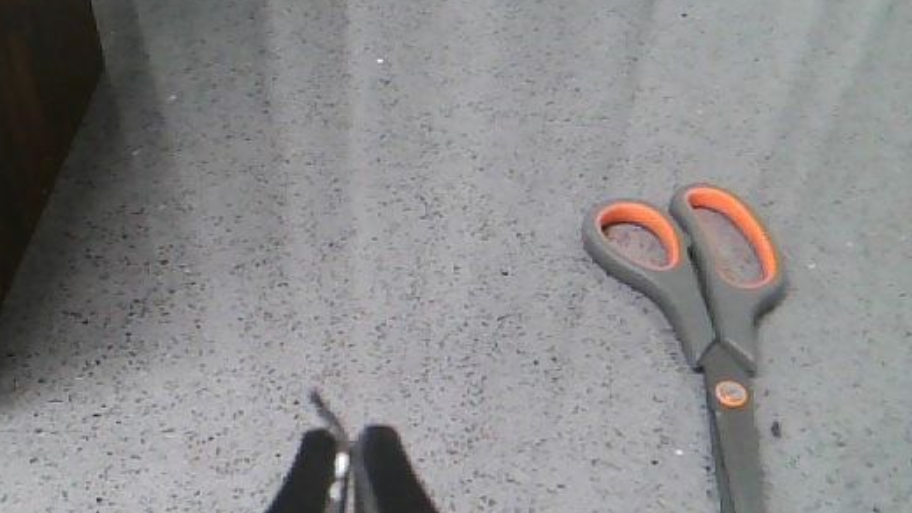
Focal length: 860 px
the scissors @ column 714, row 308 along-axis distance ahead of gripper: 20.8cm
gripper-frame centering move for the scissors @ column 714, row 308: Right: 14.2cm, down: 6.8cm
